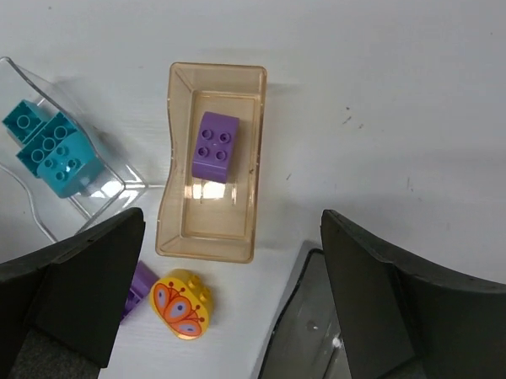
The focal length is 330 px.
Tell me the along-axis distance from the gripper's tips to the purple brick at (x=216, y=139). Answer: around 13 centimeters
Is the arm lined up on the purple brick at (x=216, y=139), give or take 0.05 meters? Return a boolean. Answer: false
